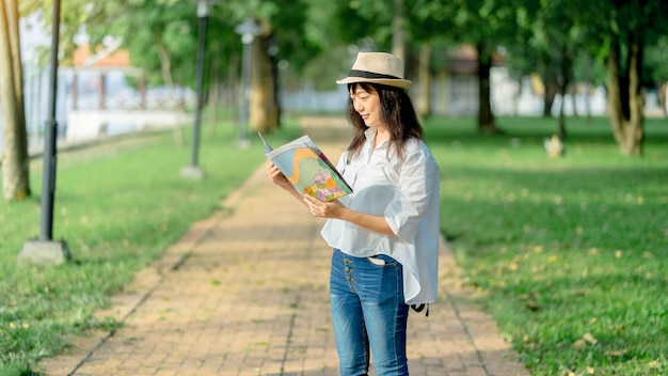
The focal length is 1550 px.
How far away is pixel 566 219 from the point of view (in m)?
18.3

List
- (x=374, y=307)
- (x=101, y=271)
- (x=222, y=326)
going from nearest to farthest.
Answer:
(x=374, y=307) → (x=222, y=326) → (x=101, y=271)

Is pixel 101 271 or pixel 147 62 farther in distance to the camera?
pixel 147 62

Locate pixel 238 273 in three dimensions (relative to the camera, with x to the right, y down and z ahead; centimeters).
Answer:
(-85, 76, 1369)

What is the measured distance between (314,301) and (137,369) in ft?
10.5

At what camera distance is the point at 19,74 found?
19.6 metres

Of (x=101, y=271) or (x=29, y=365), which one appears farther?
(x=101, y=271)

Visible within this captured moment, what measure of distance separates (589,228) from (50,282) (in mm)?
6914

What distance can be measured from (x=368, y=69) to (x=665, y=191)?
17.3 metres

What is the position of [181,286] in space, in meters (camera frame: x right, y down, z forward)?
(-1.25, 0.81, 12.69)

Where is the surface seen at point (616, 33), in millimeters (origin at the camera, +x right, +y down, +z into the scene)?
(4938, -2698, 27049)

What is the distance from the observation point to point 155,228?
17426 mm

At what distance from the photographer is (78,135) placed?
6746 centimetres

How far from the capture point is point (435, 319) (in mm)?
11039

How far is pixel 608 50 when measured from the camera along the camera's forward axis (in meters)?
35.5

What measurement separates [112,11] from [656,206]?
12.9 m

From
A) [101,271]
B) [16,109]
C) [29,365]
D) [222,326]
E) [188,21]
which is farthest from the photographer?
[188,21]

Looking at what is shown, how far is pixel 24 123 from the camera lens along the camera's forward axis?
19689 millimetres

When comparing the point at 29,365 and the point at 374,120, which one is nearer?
the point at 374,120

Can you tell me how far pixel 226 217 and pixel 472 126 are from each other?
47.5 meters

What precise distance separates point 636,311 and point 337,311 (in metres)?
4.98

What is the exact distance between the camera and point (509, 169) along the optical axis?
30623mm

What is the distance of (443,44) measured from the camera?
65.5 meters
